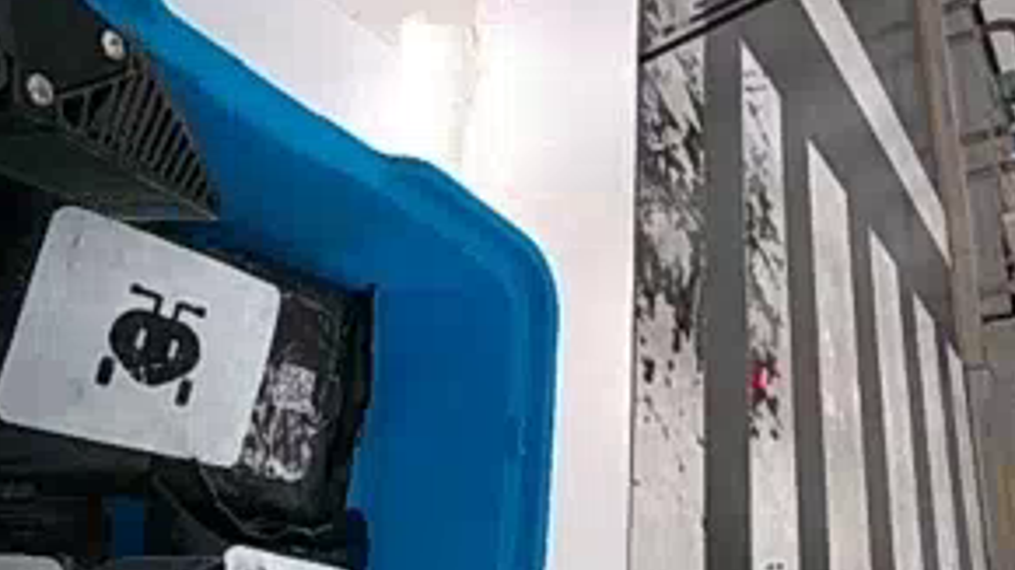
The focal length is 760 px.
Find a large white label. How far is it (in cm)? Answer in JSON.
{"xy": [54, 372], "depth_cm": 18.7}
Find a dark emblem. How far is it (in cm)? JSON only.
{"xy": [155, 344], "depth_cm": 20.5}
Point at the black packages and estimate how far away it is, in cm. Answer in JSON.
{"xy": [334, 344], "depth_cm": 25.7}
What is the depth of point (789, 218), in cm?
307.9
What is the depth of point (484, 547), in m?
0.247
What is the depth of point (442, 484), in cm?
26.1
